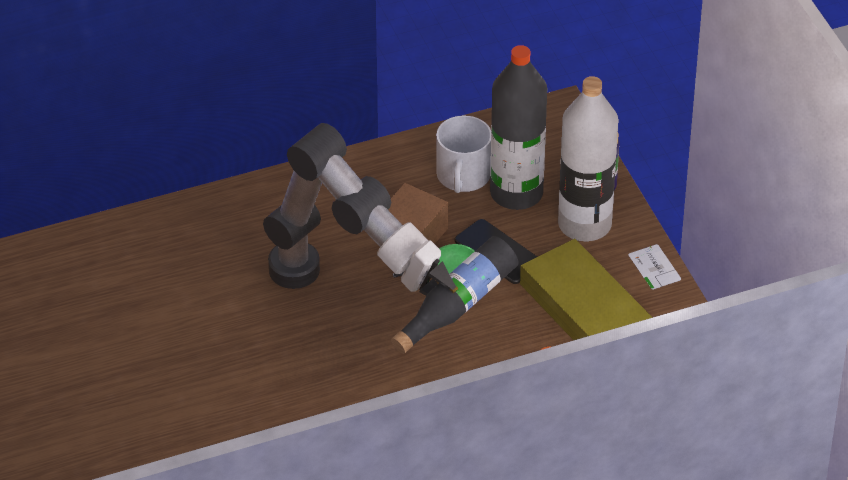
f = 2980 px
Which lies at the greater depth: the bottle at (467, 293) or pixel (164, 169)? -> Pixel (164, 169), it's more distant.
Which lies at the greater depth: the card at (654, 266) or pixel (468, 57)? -> Pixel (468, 57), it's more distant.
Work out how far the mug at (463, 153) is from the camera's viewpoint. [m] -> Roughly 4.86 metres from the viewpoint.
